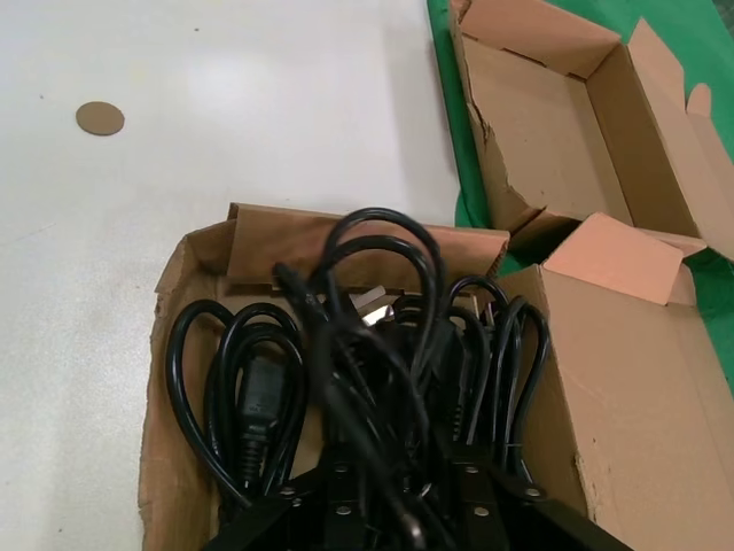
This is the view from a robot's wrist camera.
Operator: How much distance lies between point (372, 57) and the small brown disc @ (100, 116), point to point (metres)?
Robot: Looks like 0.224 metres.
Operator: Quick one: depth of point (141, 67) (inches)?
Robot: Its depth is about 12.1 inches.
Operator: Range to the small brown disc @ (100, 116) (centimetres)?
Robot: About 28.1 centimetres from the camera.
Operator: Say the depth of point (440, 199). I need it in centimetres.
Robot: Maybe 35.4 centimetres.
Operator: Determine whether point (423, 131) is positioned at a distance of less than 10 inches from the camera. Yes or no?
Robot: no
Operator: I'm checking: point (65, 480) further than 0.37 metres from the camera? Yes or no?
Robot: no
